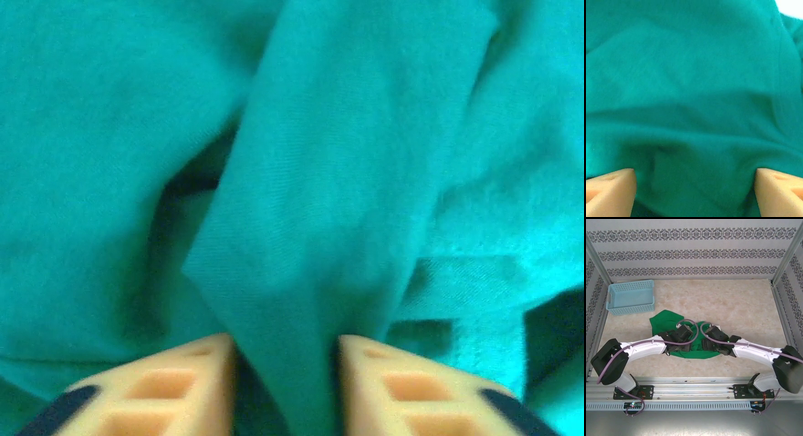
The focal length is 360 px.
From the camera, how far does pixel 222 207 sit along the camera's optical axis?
0.08 meters

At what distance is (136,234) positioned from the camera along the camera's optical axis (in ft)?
0.28

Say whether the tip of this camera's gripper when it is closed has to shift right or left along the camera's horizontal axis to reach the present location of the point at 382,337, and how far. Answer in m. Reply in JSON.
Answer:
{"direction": "right", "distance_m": 0.023}

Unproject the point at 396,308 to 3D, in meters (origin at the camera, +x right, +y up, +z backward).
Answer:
(0.026, -0.021, -0.085)

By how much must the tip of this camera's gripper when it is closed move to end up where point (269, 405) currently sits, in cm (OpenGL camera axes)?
(-0.5, -0.9, 1.0)

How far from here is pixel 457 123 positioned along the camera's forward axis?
0.08 metres

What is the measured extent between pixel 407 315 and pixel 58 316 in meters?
0.08

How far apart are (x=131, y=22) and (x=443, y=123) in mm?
79

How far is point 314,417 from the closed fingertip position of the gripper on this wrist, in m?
0.02

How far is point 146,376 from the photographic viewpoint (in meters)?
0.07

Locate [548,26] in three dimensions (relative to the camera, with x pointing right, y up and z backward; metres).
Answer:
(0.062, 0.046, -0.084)

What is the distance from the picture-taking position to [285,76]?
0.08 m

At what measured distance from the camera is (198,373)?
2.76 inches

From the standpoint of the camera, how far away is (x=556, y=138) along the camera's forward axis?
0.276 feet

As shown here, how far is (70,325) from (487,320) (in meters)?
0.10

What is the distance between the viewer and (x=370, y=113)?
8.3 centimetres

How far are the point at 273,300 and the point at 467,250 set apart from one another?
47 millimetres

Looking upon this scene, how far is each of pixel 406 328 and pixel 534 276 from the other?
34mm

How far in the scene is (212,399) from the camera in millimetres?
63

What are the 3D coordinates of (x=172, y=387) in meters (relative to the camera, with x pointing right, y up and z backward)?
(-0.023, -0.034, -0.072)
